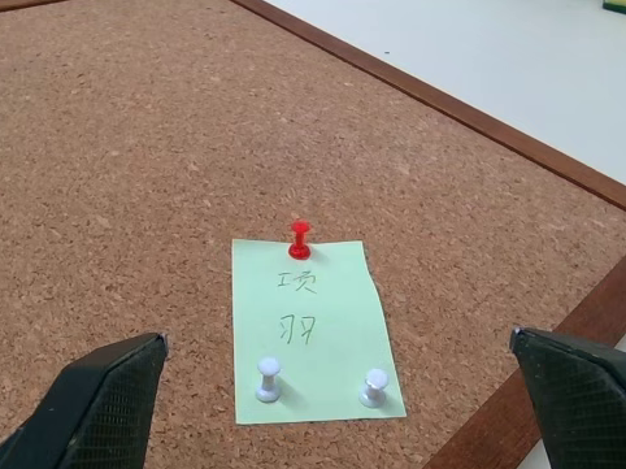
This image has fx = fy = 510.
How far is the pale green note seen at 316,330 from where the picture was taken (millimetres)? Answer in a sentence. Seen from the camera, the pale green note seen at 316,330 lies at a depth of 168 millimetres.
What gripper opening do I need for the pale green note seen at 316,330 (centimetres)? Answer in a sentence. The pale green note seen at 316,330 is approximately 5.0 centimetres in width.
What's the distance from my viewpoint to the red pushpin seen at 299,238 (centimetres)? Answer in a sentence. The depth of the red pushpin seen at 299,238 is 18.8 centimetres.
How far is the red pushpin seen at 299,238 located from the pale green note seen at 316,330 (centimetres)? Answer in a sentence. The straight-line distance between the red pushpin seen at 299,238 and the pale green note seen at 316,330 is 3.9 centimetres.
